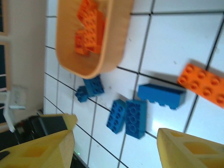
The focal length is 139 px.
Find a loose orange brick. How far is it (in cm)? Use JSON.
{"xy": [204, 84], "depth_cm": 17.5}
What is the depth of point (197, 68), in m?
0.179
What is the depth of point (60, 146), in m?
0.072
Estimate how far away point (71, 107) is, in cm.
42.3
